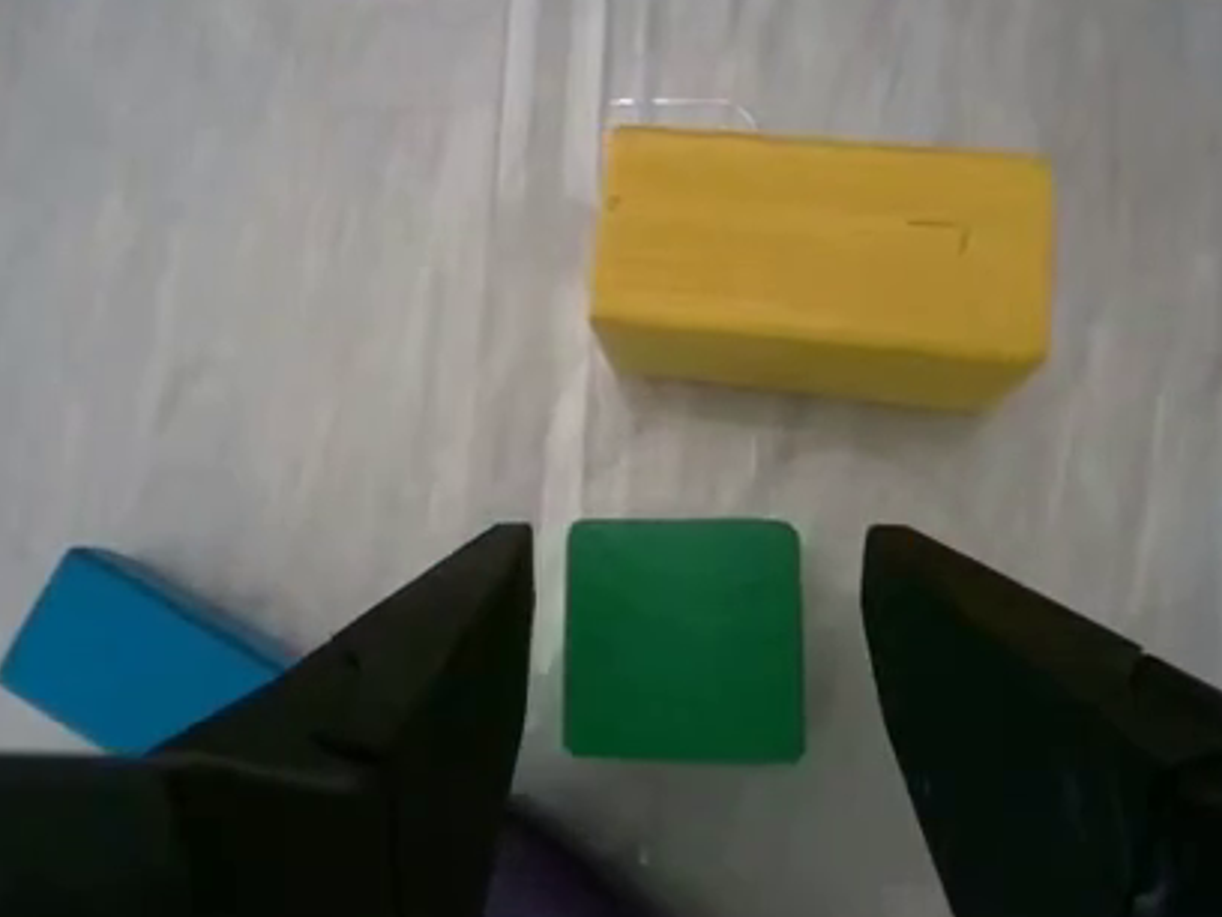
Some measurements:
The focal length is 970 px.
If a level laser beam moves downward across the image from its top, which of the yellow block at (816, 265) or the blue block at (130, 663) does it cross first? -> the yellow block
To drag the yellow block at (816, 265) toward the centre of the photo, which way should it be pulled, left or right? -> left
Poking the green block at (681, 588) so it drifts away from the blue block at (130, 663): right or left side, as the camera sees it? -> left
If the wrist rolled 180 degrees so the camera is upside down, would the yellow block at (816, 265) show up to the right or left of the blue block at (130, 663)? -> left
